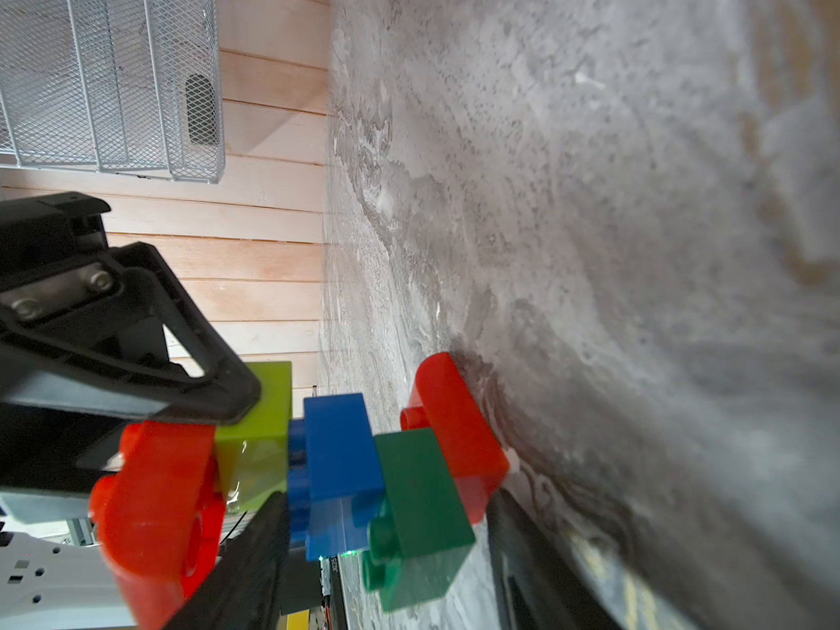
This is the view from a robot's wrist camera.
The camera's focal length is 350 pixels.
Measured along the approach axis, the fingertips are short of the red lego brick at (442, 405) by 2.8 centimetres.
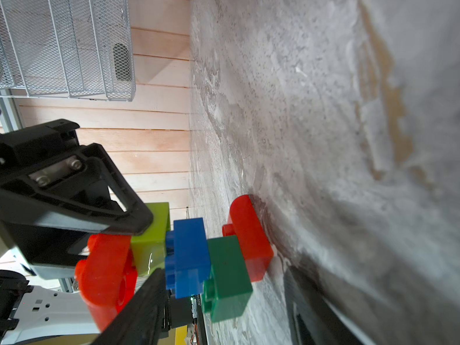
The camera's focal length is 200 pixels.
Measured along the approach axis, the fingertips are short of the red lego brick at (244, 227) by 3.6 centimetres.
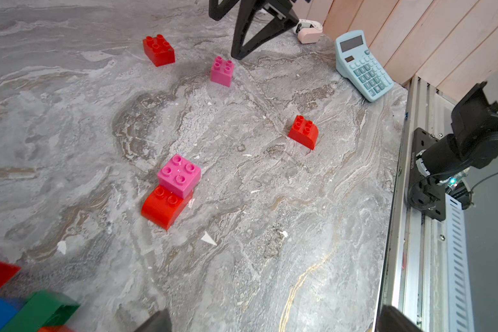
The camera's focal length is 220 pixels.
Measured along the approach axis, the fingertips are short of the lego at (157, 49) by 30.3 centimetres.
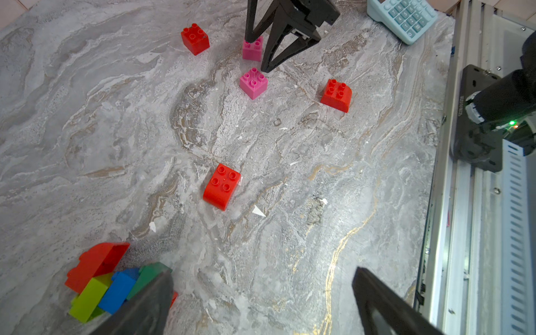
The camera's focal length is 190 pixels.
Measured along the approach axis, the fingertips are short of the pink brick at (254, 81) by 24.6 centimetres.
